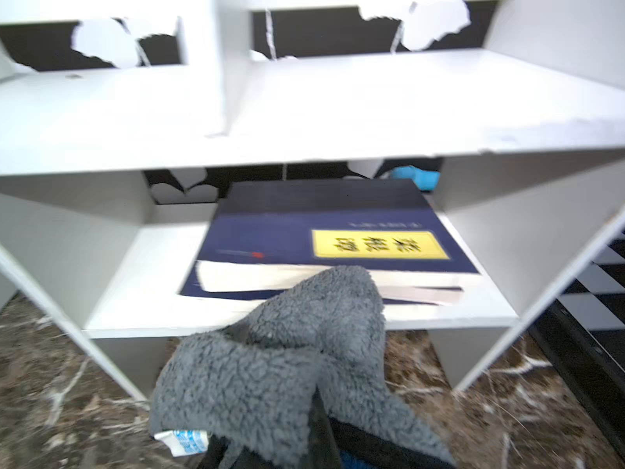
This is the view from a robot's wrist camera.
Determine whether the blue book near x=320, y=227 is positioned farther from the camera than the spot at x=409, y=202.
nope
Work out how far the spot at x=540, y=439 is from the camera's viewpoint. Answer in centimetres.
Close to 25.3 centimetres.
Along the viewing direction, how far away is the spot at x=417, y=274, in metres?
0.181 metres from the camera.
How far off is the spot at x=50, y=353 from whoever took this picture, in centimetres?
I'd estimate 27.6 centimetres.
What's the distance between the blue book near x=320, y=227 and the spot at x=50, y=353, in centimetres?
The distance is about 34.7 centimetres.
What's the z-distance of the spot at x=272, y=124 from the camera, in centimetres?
The camera is 11.2 centimetres from the spot at x=272, y=124.
